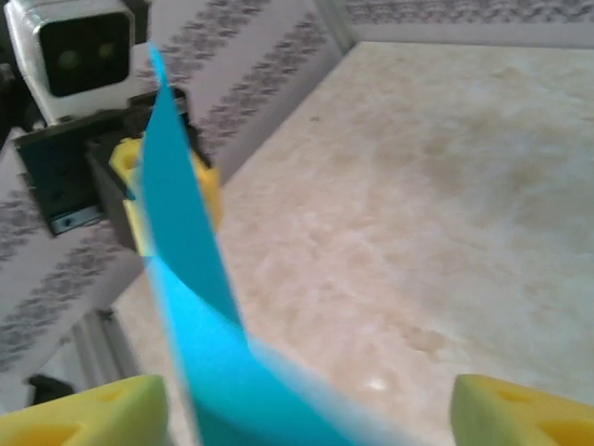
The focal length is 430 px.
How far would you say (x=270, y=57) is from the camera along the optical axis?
81.2 cm

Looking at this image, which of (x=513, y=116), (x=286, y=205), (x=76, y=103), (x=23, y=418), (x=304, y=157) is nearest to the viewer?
(x=23, y=418)

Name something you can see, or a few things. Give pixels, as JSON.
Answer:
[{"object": "blurred paper", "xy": [194, 284]}]

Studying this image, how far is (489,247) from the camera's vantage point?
1.440 ft

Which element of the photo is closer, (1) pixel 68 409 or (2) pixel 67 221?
(1) pixel 68 409

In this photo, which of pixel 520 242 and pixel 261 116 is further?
pixel 261 116

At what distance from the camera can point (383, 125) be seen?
2.156 feet

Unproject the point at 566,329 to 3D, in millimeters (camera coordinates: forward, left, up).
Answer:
(354, -232, -92)

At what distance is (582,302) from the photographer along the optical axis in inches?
14.16

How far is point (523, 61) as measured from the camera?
581mm

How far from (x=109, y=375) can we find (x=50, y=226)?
49.8cm

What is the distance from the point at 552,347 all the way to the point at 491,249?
116 mm

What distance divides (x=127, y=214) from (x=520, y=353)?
341 mm

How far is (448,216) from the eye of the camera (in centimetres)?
49.0

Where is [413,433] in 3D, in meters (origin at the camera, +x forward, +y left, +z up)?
(0.368, -0.103, -0.188)

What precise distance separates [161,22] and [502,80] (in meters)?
0.539

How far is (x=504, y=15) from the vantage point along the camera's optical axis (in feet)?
1.932

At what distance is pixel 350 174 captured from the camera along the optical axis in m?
0.629
